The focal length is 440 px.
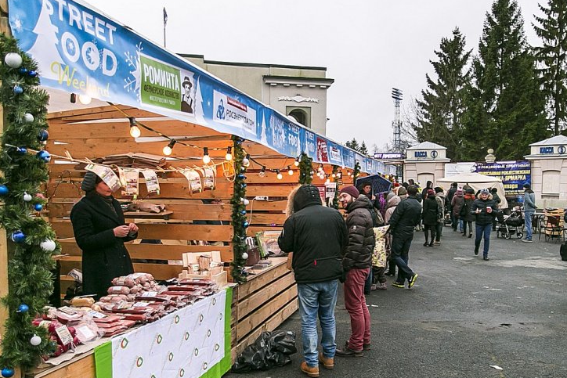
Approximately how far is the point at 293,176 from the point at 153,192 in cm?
340

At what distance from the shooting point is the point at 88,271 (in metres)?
4.45

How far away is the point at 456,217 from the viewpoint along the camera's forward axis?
1855 cm

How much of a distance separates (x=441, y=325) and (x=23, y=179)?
5.82m

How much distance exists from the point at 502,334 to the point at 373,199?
5.87 m

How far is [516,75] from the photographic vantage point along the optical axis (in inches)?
1375

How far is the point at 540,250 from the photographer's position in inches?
547

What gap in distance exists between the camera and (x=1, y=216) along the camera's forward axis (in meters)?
2.31

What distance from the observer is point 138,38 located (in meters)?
3.31

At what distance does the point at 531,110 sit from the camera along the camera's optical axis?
110ft

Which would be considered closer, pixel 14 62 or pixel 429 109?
pixel 14 62

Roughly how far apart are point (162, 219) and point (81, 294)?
4.86ft

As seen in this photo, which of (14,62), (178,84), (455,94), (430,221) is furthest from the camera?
(455,94)

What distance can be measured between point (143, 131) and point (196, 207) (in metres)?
1.17

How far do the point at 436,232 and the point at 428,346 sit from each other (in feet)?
34.0

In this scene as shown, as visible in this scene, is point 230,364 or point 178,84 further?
point 230,364

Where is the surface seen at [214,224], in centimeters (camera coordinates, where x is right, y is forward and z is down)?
(-97, 625, 50)

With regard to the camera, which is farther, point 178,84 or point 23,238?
point 178,84

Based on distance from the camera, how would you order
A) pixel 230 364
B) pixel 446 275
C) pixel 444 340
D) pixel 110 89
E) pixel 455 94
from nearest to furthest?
1. pixel 110 89
2. pixel 230 364
3. pixel 444 340
4. pixel 446 275
5. pixel 455 94

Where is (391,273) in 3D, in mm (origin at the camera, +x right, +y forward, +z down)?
(2558, 10279, 1997)

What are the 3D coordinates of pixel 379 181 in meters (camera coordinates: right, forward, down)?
(3.19, 14.62, -0.25)

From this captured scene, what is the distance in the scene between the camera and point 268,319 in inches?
236

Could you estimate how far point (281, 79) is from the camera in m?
25.2
